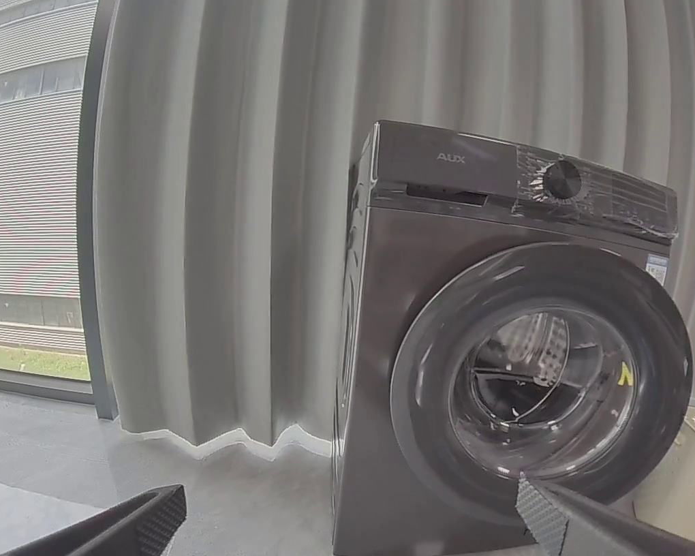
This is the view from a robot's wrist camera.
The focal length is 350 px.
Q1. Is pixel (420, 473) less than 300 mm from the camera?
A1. No.

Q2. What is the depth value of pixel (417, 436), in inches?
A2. 20.4

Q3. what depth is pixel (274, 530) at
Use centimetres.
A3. 68.5

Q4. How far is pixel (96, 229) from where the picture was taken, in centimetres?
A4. 80.7

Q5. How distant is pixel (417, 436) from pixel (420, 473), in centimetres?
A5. 7.7

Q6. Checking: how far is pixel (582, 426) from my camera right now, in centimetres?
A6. 58.9

